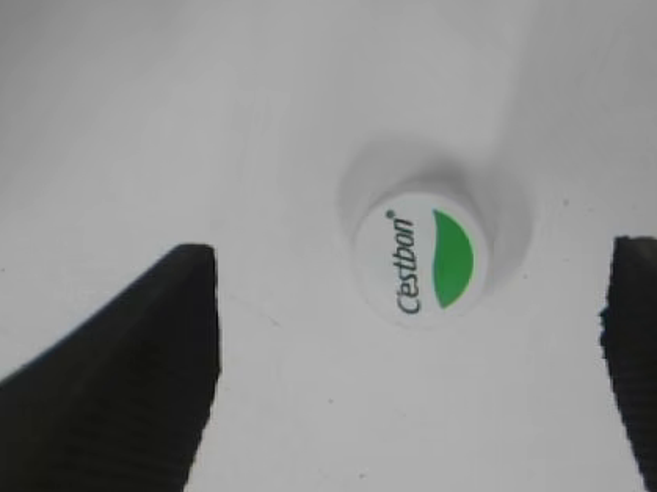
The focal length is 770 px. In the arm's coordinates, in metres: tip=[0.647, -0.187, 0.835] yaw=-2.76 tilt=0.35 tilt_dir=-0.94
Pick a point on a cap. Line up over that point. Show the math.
Cap: at (424, 254)
Going straight down, the gripper lands at: (428, 241)
Error right in the picture ≈ -0.001 m
Error up in the picture ≈ -0.003 m
Picture right, in the arm's axes = (cos(yaw), sin(yaw)) = (cos(-2.76), sin(-2.76)) = (-0.928, -0.372)
Picture up, in the arm's axes = (-sin(yaw), cos(yaw)) = (0.372, -0.928)
Move = error right × picture right + error up × picture up = -0.001 × (-0.928, -0.372) + (-0.003) × (0.372, -0.928) = (0.000, 0.003) m
New position = tip + move = (0.647, -0.187) + (0.000, 0.003) = (0.647, -0.184) m
Distance to move = √(0.000² + 0.003²) = 0.003 m
Already lined up (within 0.02 m)? 0.003 < 0.02, so yes
